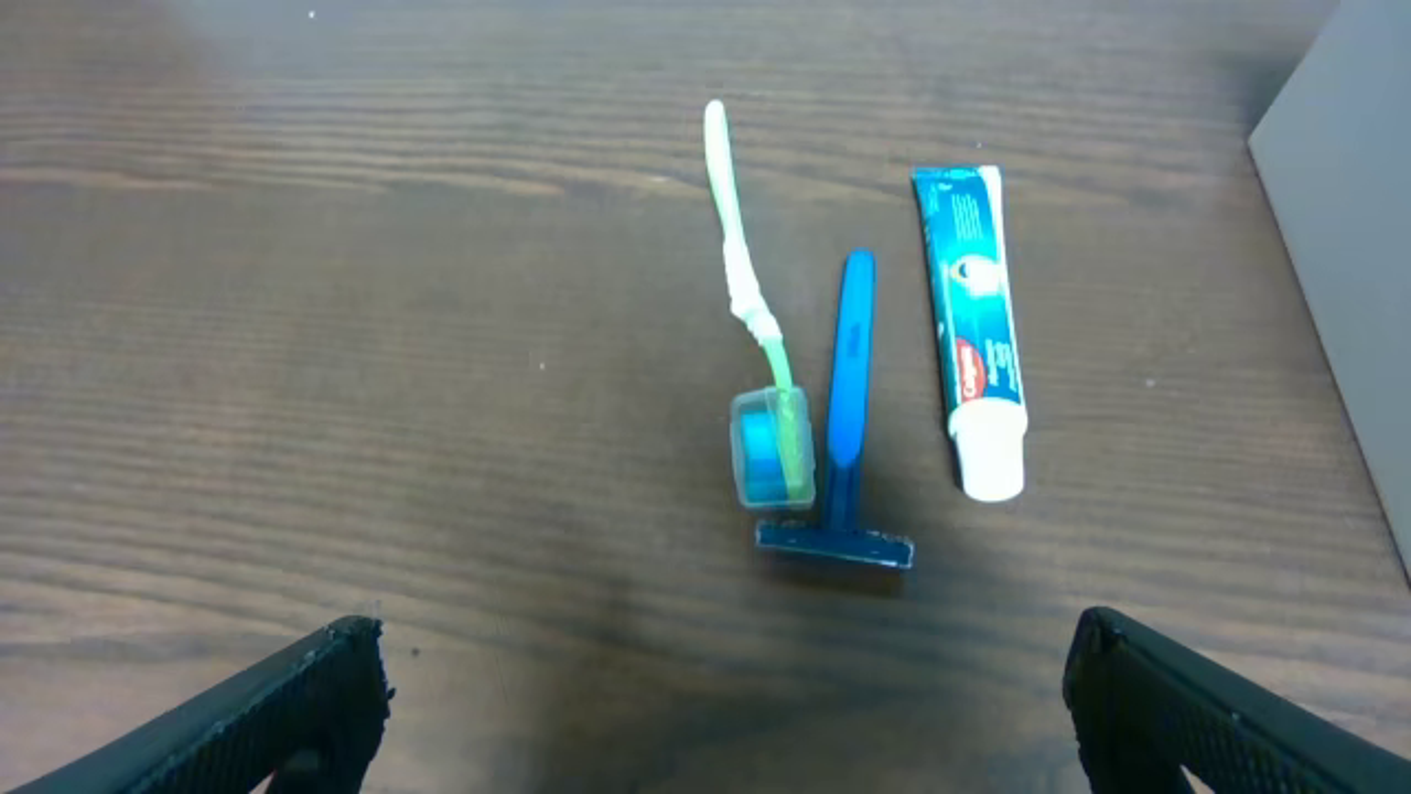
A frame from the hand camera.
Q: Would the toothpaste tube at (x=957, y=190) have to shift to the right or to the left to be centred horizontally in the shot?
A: Left
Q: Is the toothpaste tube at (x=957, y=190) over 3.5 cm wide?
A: No
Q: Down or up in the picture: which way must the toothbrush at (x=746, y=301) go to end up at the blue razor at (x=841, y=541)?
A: Down
